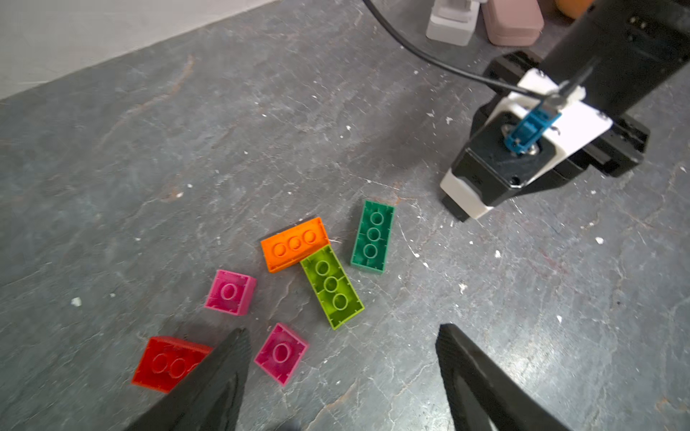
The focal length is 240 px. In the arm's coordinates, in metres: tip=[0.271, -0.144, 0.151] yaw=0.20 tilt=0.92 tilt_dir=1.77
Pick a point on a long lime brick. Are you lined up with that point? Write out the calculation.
Long lime brick: pixel (341, 304)
Spot straight below the gripper: (345, 336)
Gap right in the image ≈ -0.003 m
Gap up in the image ≈ 0.025 m
Image right, in the arm's axes = (cos(yaw), sin(yaw)) = (cos(0.20), sin(0.20)) = (0.980, 0.199)
Image up, in the arm's axes = (-sin(yaw), cos(yaw)) = (-0.199, 0.980)
Move = gap right × image right + gap up × image up = -0.003 × (0.980, 0.199) + 0.025 × (-0.199, 0.980) = (-0.008, 0.024) m
Goal = tip + move = (0.271, -0.144) + (-0.008, 0.024) = (0.263, -0.120) m
Distance to move = √((-0.008)² + 0.024²) = 0.025 m
Lined up (within 0.02 m)? 0.025 ≥ 0.02, so no
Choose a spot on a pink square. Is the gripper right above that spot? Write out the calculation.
Pink square: pixel (233, 286)
Spot straight below the gripper: (345, 336)
Gap right in the image ≈ -0.101 m
Gap up in the image ≈ 0.039 m
Image right, in the arm's axes = (cos(yaw), sin(yaw)) = (cos(0.20), sin(0.20)) = (0.980, 0.199)
Image up, in the arm's axes = (-sin(yaw), cos(yaw)) = (-0.199, 0.980)
Move = gap right × image right + gap up × image up = -0.101 × (0.980, 0.199) + 0.039 × (-0.199, 0.980) = (-0.107, 0.018) m
Goal = tip + move = (0.271, -0.144) + (-0.107, 0.018) = (0.164, -0.126) m
Distance to move = √((-0.107)² + 0.018²) = 0.109 m
Lined up (within 0.02 m)? 0.109 ≥ 0.02, so no
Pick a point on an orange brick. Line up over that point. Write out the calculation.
Orange brick: pixel (303, 240)
Spot straight below the gripper: (345, 336)
Gap right in the image ≈ -0.043 m
Gap up in the image ≈ 0.084 m
Image right, in the arm's axes = (cos(yaw), sin(yaw)) = (cos(0.20), sin(0.20)) = (0.980, 0.199)
Image up, in the arm's axes = (-sin(yaw), cos(yaw)) = (-0.199, 0.980)
Move = gap right × image right + gap up × image up = -0.043 × (0.980, 0.199) + 0.084 × (-0.199, 0.980) = (-0.059, 0.074) m
Goal = tip + move = (0.271, -0.144) + (-0.059, 0.074) = (0.212, -0.070) m
Distance to move = √((-0.059)² + 0.074²) = 0.095 m
Lined up already (within 0.02 m)? 0.095 ≥ 0.02, so no
